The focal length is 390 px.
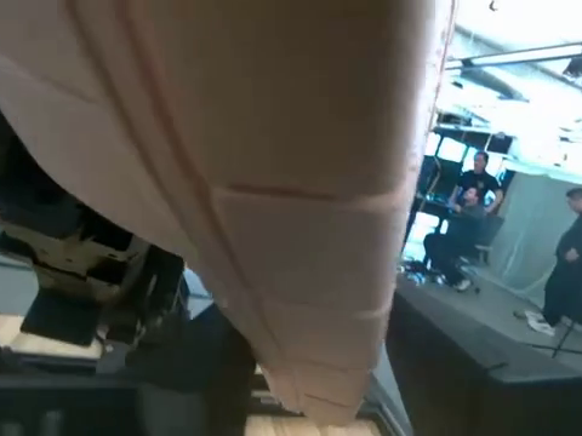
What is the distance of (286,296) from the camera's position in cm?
6.8

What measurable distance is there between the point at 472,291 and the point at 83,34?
4620 mm

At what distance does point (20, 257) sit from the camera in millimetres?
152

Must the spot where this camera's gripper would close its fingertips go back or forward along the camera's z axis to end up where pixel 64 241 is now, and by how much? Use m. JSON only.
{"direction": "forward", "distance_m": 0.024}

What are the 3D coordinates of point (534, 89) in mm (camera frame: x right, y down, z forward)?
(2339, -1241, 3772)

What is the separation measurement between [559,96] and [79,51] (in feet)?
15.094

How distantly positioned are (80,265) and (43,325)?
6.5 cm

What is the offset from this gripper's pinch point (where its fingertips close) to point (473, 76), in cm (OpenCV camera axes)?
(182.8, -144.0, 384.4)

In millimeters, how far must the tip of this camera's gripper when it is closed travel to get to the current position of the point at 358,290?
46

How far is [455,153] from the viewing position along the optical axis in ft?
13.708

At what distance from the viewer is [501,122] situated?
400.9 cm

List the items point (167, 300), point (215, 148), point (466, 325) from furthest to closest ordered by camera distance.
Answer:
point (167, 300), point (466, 325), point (215, 148)

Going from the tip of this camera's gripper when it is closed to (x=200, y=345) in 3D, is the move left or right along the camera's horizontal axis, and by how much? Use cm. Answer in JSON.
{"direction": "left", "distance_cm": 2.4}

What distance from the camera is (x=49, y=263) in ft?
0.513

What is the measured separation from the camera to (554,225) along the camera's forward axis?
3675mm

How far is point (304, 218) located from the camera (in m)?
0.054

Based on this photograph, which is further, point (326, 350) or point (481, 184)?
point (481, 184)

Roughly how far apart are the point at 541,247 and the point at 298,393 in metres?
4.360

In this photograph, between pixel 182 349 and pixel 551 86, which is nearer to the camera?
pixel 182 349

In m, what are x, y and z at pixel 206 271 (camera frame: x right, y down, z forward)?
(-0.014, 0.009, 0.067)

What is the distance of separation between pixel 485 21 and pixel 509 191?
167.8cm

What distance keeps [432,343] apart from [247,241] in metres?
0.044

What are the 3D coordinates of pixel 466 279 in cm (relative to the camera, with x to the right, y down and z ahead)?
(190.5, 66.8, 426.9)

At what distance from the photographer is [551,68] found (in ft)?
11.756

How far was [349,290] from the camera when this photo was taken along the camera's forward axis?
0.211 feet

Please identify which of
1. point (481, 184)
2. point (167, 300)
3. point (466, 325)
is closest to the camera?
point (466, 325)

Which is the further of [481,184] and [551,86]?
[481,184]
